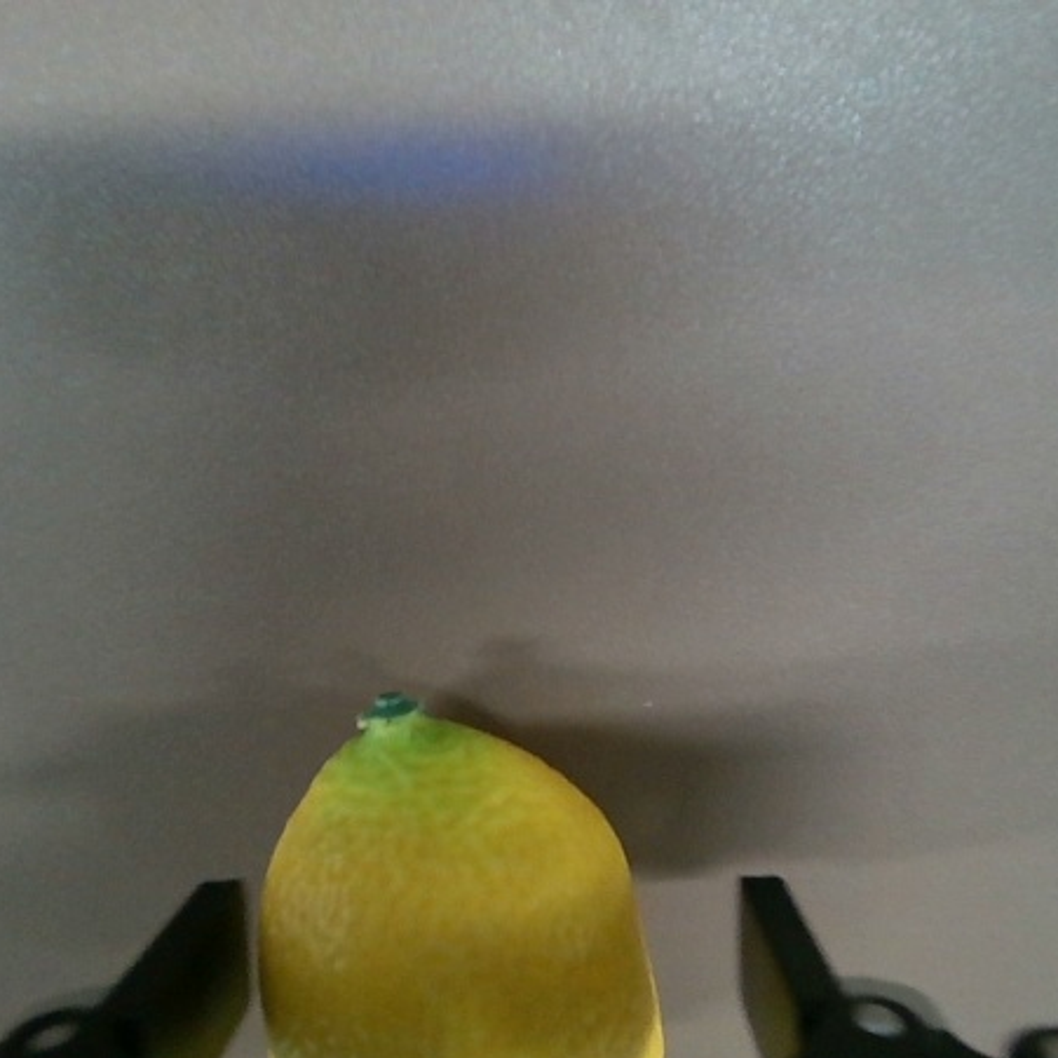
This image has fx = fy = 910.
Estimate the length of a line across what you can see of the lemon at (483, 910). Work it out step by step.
Real span ≈ 5.7 cm
Endpoints: (261, 910), (636, 910)
Span in pixels = 636 − 261 = 375 px
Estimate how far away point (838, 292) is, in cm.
13.4
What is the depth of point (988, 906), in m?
0.181
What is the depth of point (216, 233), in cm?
13.0
